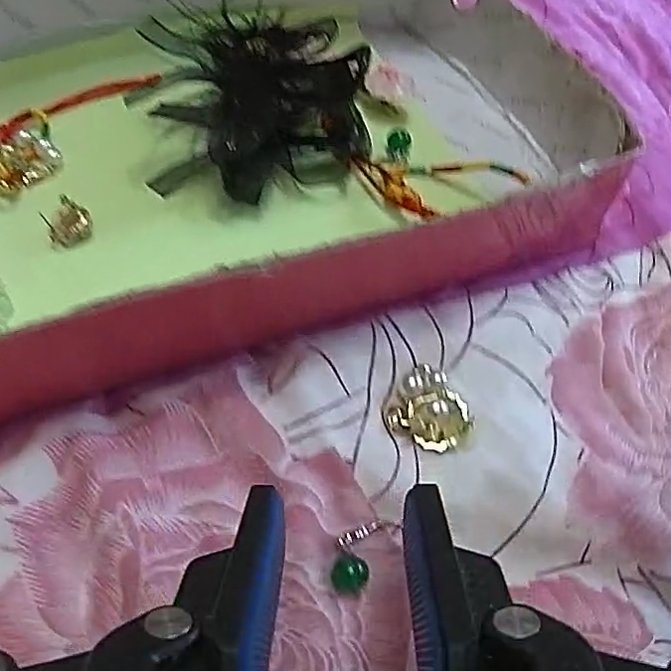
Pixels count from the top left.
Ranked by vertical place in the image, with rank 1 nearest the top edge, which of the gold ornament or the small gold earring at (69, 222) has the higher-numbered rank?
the gold ornament
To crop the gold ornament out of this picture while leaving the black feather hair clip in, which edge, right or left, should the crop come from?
right
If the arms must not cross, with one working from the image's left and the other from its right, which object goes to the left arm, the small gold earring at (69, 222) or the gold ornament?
the small gold earring
